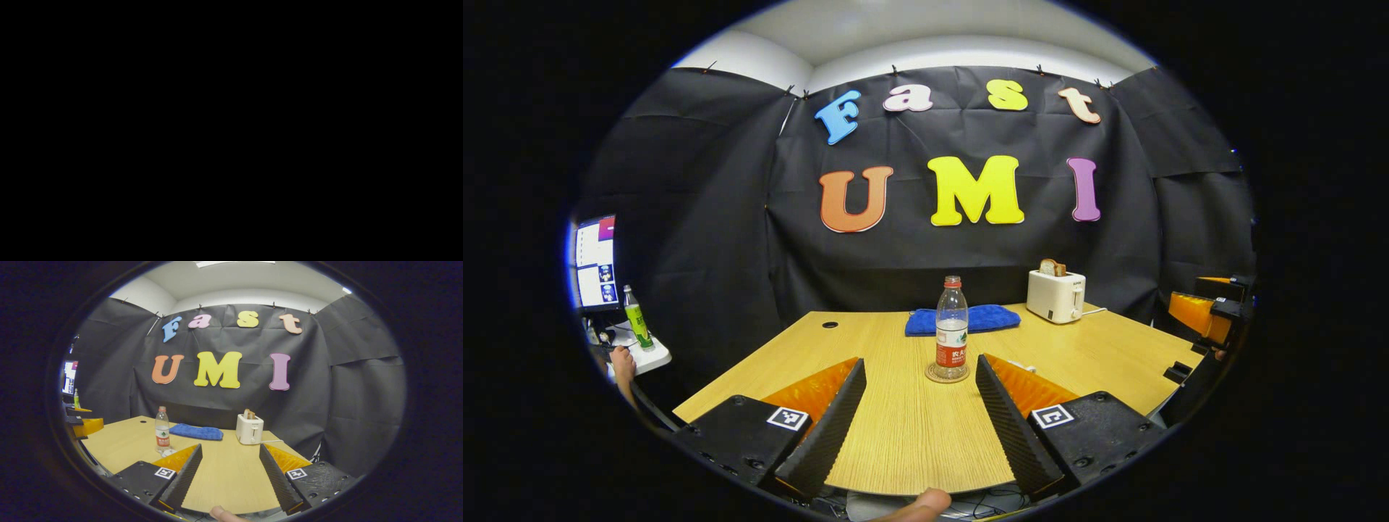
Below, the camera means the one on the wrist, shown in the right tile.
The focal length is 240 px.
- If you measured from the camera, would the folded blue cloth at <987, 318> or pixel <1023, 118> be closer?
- the folded blue cloth at <987, 318>
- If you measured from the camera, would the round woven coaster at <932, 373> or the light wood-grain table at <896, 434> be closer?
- the light wood-grain table
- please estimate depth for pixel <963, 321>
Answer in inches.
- 15.0 inches
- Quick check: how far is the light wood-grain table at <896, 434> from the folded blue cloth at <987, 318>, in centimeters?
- 46.0 centimeters
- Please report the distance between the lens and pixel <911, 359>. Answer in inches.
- 18.6 inches
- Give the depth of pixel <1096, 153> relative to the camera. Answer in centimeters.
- 67.7 centimeters
